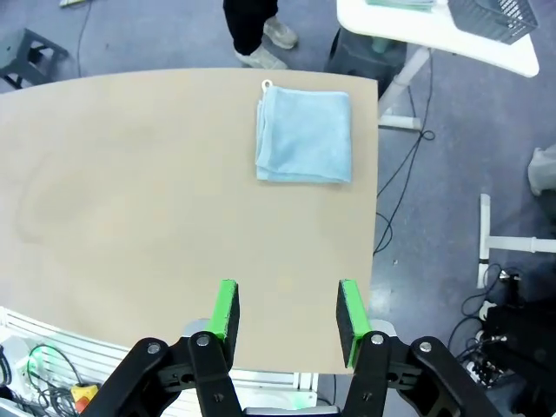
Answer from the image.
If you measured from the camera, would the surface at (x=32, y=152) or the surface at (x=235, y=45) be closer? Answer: I'd say the surface at (x=32, y=152).
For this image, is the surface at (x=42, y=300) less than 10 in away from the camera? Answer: No.
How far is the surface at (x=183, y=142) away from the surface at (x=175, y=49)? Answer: Estimated: 50.5 in.
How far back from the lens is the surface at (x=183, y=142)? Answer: Its depth is about 23.3 in.
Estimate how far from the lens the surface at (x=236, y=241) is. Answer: 22.9 in or so.
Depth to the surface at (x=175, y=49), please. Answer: The camera is 60.2 in from the surface at (x=175, y=49).
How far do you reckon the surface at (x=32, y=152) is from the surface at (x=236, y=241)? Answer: I'd say 22.5 in.
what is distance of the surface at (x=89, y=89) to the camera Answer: Close to 23.7 in.
